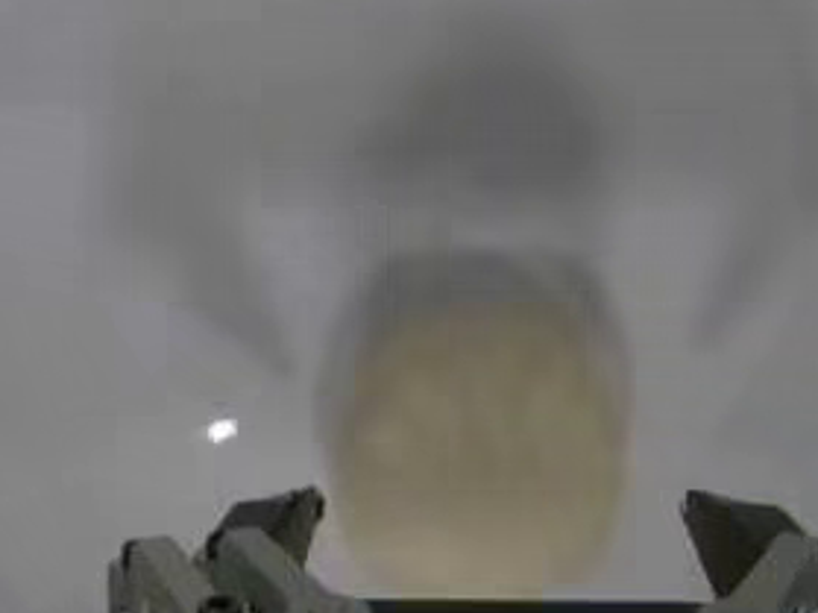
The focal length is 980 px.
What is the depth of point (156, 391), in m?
0.26
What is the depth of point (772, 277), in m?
0.28
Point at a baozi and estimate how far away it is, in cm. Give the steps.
Pixel: (479, 423)
Endpoints: (338, 448), (625, 448)
Apparent size = 625 - 338 = 287 px
Actual size: about 8.1 cm
Depth = focal length * actual size / apparent size = 980 * 8.1 / 287 = 27.7 cm
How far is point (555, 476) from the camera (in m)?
0.27
